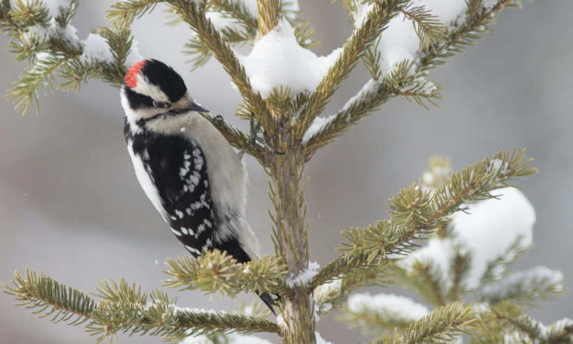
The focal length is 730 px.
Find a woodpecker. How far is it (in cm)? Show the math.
Pixel: (187, 165)
Opposite edges: (133, 65), (272, 311)
Apparent span = √((272 − 133)² + (311 − 65)²) = 283 px
True span ≈ 15.3 cm
Depth = focal length × true span ÷ apparent span = 730 × 15.3 ÷ 283 = 39.5 cm
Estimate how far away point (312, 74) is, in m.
0.31
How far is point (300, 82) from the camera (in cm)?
30.6
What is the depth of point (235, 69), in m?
0.30
